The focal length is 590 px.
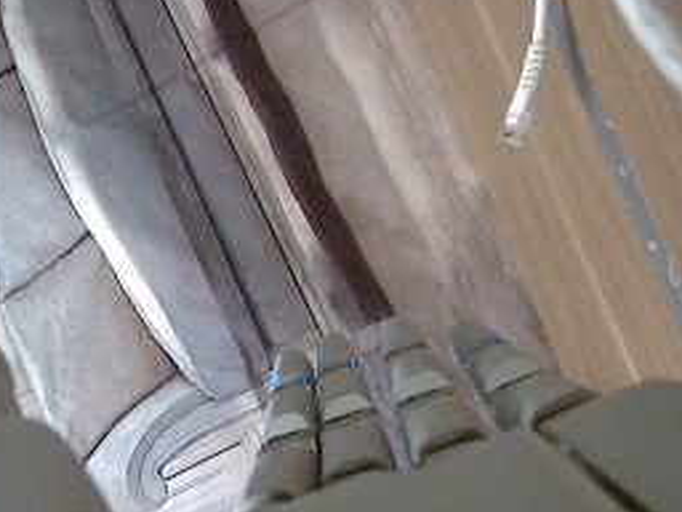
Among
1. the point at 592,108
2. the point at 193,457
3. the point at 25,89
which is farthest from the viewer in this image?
the point at 25,89

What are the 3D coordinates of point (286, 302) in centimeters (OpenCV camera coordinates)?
(-5.4, 4.2, 55.8)

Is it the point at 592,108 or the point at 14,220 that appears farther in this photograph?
the point at 14,220

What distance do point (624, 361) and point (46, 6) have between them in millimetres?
629

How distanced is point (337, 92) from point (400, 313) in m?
0.209

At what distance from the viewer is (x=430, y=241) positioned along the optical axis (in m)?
0.586

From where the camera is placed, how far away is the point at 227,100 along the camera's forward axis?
0.604 m

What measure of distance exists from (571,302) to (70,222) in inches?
18.53

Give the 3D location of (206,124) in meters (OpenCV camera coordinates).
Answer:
(-0.138, -0.120, 0.597)

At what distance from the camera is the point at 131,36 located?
2.044ft

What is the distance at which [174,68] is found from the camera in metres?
0.614

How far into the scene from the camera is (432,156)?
0.600 meters

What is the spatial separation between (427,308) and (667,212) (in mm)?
287

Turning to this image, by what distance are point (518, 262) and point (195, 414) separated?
1.088 feet

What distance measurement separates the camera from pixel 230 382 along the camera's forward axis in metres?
0.548

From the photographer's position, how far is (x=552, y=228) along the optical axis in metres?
0.457

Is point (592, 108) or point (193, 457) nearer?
point (592, 108)

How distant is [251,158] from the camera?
1.937 ft

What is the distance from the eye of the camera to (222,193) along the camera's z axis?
1.902 feet

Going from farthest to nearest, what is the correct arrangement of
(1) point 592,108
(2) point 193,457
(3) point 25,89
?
(3) point 25,89, (2) point 193,457, (1) point 592,108

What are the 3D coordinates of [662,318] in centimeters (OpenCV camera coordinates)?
(16.7, 3.3, 34.4)

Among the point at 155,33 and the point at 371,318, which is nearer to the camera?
the point at 371,318

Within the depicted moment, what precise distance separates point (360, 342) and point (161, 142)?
10.62 inches
